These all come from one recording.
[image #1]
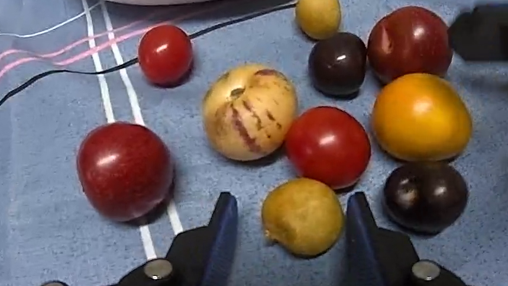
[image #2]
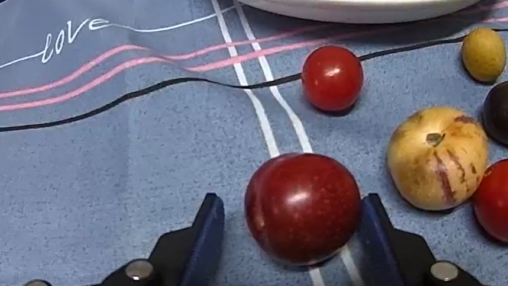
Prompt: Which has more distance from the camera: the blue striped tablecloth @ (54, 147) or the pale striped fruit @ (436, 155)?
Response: the blue striped tablecloth

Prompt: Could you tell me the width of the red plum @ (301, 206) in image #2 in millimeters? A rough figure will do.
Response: ~36 millimeters

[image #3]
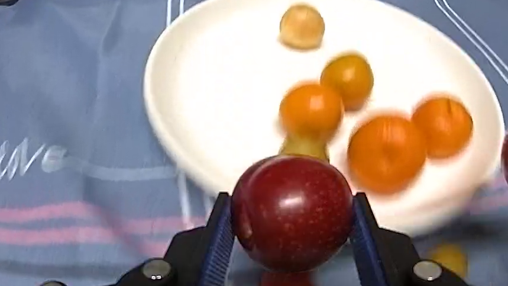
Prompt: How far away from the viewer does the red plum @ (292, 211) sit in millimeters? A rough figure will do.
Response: ~95 millimeters

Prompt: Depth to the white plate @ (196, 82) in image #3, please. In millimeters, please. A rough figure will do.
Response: ~252 millimeters

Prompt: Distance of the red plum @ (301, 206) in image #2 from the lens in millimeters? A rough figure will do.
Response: ~102 millimeters

